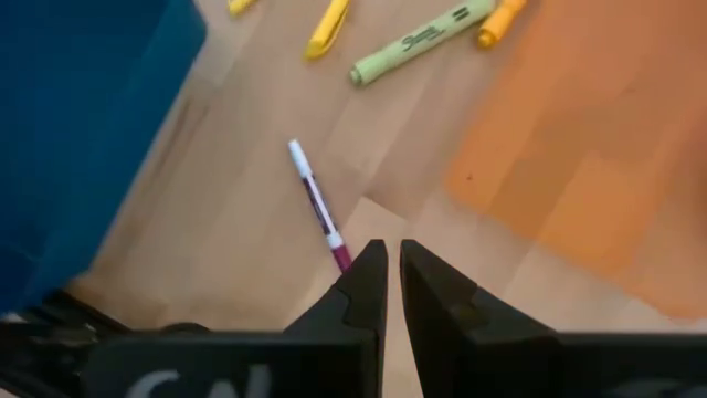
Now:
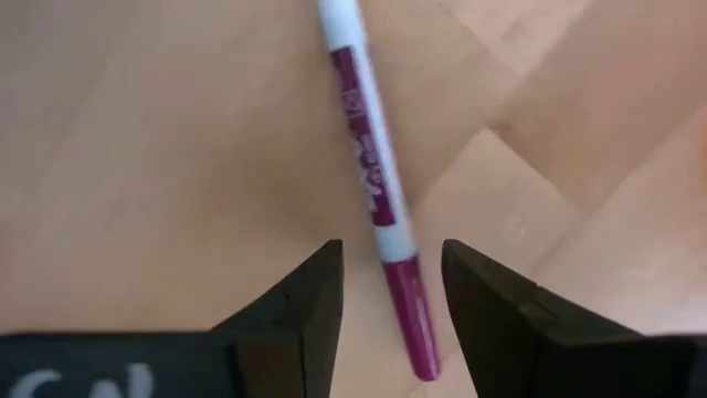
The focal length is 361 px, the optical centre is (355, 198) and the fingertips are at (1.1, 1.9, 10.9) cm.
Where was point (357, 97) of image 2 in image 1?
[311, 193]
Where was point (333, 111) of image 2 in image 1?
[304, 199]
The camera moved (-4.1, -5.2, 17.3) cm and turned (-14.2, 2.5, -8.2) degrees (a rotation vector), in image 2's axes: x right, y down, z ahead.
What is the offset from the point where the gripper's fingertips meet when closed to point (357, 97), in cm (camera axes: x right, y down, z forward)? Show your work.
Same point in image 1: (311, 193)
Lens distortion: small
Without the rotation = (311, 193) rotated by (14.2, -2.5, 8.2) degrees = (301, 93)
Parallax in x = 301 - 357 = -56 px
Pixels from centre = 301 - 355 = -54 px
Depth = (focal length × move right - pixels from centre × move ahead) / parallax = (361 × (-4.1) - (-54) × 17.3) / (-56) = (-1480.1 - (-934.2)) / (-56) = -545.9 / (-56) = 9.7 cm
Right of the camera = (x - centre x) × depth / focal length = (357 - 355) × 9.7 / 361 = 0.1 cm
Down from the camera = (y - centre y) × depth / focal length = (97 - 198) × 9.7 / 361 = -2.7 cm
From the fingertips = (right, down, depth) - fingertips = (0.1, -2.7, 9.7) - (1.1, 1.9, 10.9) = (-1.0, -4.6, -1.2) cm
Is that point where the fingertips would close? no
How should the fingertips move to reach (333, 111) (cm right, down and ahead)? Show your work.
Same point in image 1: (304, 199)
Lens distortion: small
Without the rotation = (304, 199) rotated by (14.2, -2.5, 8.2) degrees = (293, 99)
Parallax in x = 293 - 333 = -40 px
Pixels from centre = 293 - 355 = -62 px
Depth = (focal length × move right - pixels from centre × move ahead) / parallax = (361 × (-4.1) - (-62) × 17.3) / (-40) = (-1480.1 - (-1072.6)) / (-40) = -407.5 / (-40) = 10.2 cm
Right of the camera = (x - centre x) × depth / focal length = (333 - 355) × 10.2 / 361 = -0.6 cm
Down from the camera = (y - centre y) × depth / focal length = (111 - 198) × 10.2 / 361 = -2.5 cm
From the fingertips = (right, down, depth) - fingertips = (-0.6, -2.5, 10.2) - (1.1, 1.9, 10.9) = (-1.7, -4.4, -0.7) cm
Is that point where the fingertips would close? no
